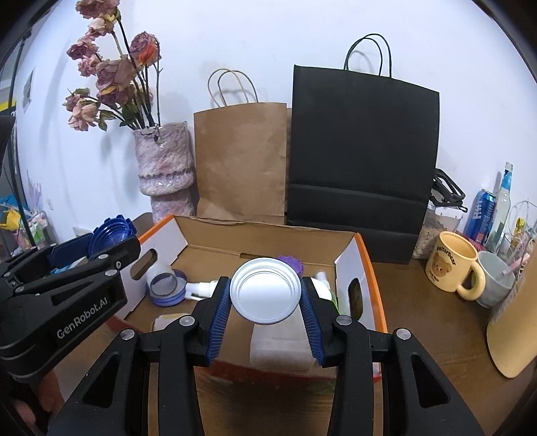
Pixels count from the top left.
### Give me the width of the white cap at 265,289, please. Use a full sentence.
The breadth of the white cap at 265,289 is about 3.8 centimeters.

### Is the black bag at 364,133 nearer the camera than the white cap at 265,289, or is it the reverse? Use a full sentence.
Between the black bag at 364,133 and the white cap at 265,289, the lens is nearest to the white cap.

### Next, the distance between the yellow bear mug at 440,268 and the black bag at 364,133. Use a full sentence.
distance from the yellow bear mug at 440,268 to the black bag at 364,133 is roughly 26.1 centimeters

